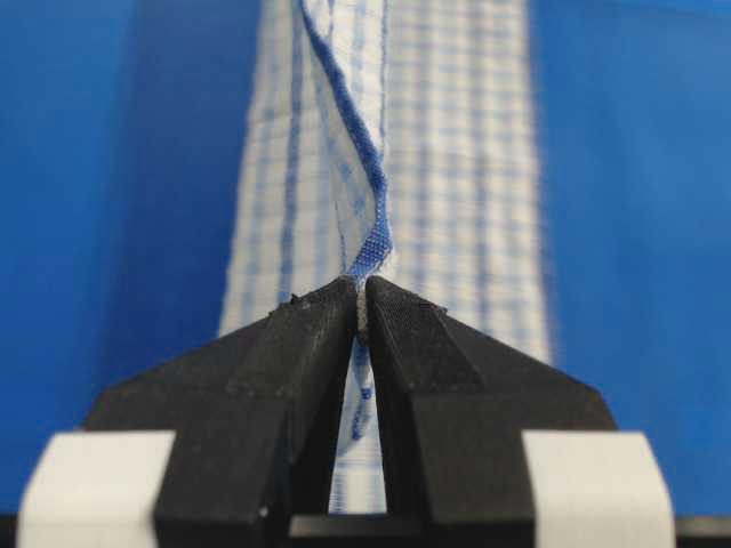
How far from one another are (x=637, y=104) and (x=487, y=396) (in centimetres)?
30.7

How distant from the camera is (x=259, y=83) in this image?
33.4cm

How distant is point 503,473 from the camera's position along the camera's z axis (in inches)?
2.89

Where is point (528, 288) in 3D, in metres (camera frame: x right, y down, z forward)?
(0.072, 0.008, 0.297)

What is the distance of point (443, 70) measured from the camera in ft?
1.147

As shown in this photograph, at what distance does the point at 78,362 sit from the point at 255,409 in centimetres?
19.7

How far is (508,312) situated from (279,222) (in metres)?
0.100

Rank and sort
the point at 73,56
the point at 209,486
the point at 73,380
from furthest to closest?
the point at 73,56, the point at 73,380, the point at 209,486

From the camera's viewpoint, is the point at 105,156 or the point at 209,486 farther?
the point at 105,156

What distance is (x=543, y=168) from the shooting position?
32.8 cm

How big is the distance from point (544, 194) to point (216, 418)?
10.28 inches

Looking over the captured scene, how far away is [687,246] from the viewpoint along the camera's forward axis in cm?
31.6

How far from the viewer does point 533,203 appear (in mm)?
317

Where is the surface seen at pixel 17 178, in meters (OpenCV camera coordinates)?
(-0.138, -0.038, 0.299)

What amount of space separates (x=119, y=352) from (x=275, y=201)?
0.087 meters

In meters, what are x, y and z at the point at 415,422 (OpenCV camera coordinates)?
(0.007, 0.018, 0.085)

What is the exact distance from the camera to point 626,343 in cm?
29.0

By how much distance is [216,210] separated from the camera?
0.983ft

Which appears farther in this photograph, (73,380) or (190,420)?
(73,380)

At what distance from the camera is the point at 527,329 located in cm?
28.7

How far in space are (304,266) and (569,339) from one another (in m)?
0.109

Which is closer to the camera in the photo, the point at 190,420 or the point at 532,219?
the point at 190,420

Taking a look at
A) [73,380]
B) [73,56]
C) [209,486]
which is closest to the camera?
[209,486]
